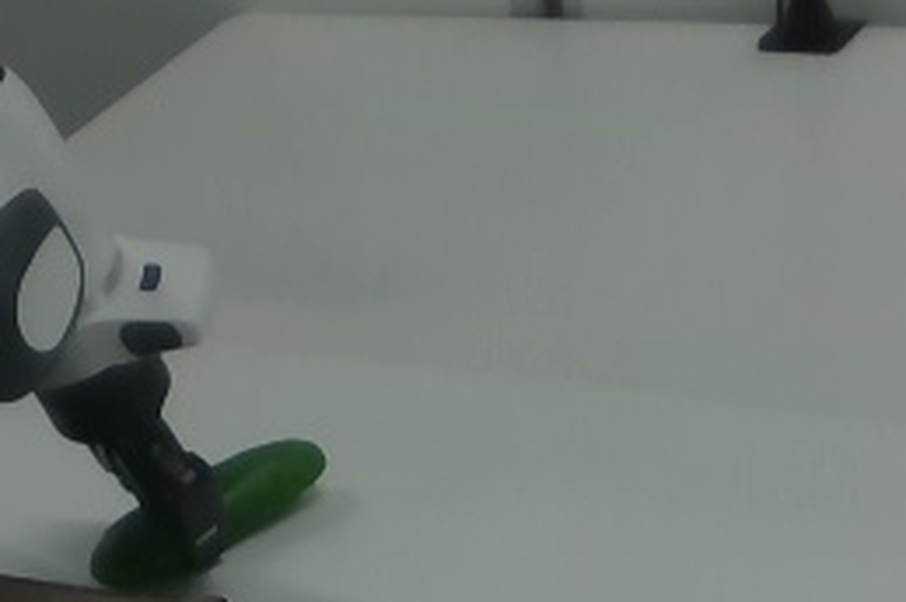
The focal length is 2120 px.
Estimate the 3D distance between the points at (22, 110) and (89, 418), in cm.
19.3
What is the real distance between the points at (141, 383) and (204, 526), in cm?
10.2
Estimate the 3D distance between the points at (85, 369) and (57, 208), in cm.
10.0
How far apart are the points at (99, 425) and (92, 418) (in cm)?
0.7
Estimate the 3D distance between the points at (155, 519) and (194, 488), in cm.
12.2
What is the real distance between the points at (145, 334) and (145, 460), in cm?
10.0
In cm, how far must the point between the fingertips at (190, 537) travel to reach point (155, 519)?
2.6
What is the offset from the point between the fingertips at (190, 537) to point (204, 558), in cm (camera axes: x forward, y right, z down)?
-3.3, 1.1, 1.2
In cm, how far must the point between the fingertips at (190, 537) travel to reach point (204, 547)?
4.3
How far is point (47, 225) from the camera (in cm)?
106.4
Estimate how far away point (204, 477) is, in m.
1.214
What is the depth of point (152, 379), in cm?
120.4
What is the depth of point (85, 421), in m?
1.196
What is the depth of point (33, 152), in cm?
108.3
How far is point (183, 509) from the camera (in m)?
1.218
